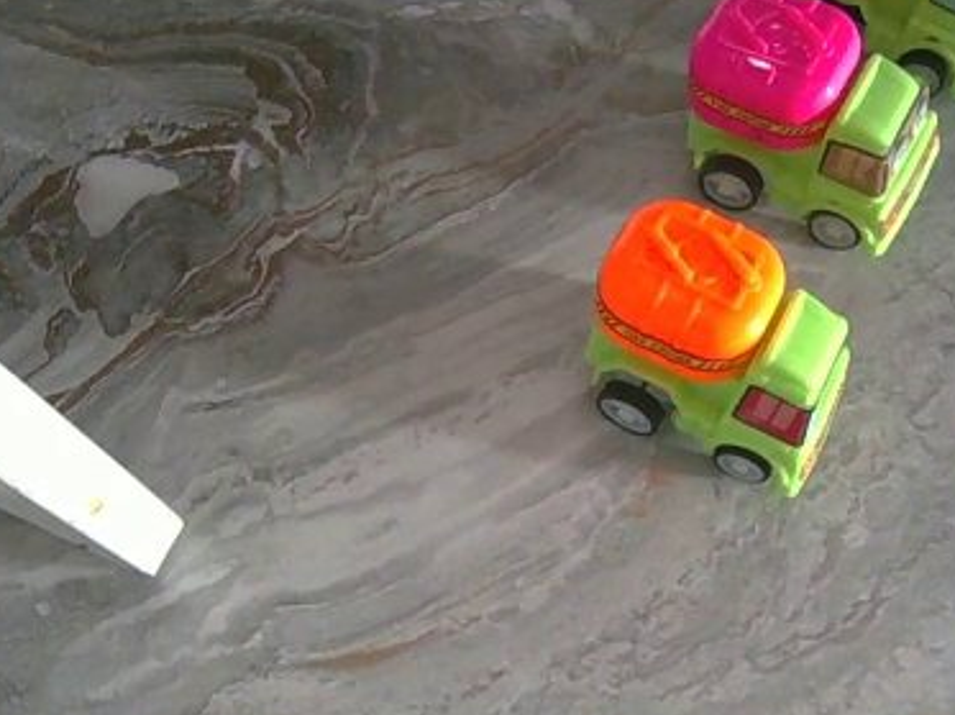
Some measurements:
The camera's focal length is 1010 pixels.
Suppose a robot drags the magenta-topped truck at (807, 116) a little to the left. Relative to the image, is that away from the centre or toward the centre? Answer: toward the centre
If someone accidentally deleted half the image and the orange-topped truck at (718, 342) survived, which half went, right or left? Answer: left
